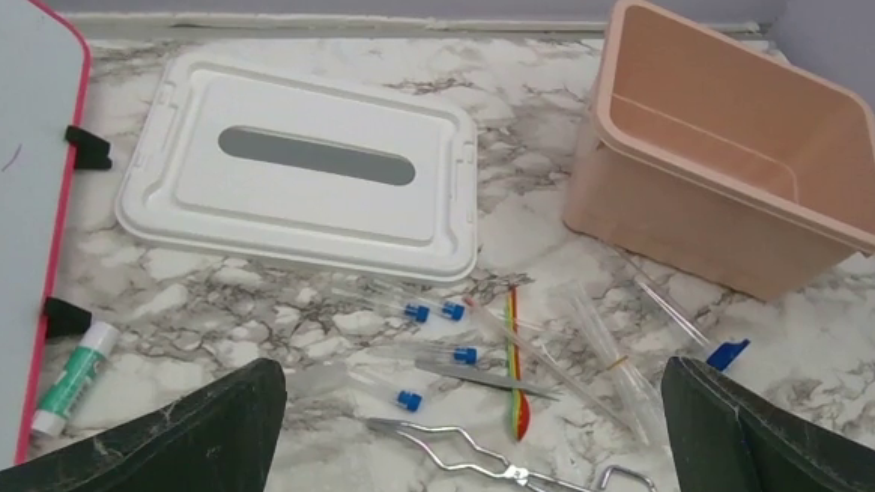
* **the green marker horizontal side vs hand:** Left.
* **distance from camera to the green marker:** 0.435 m.
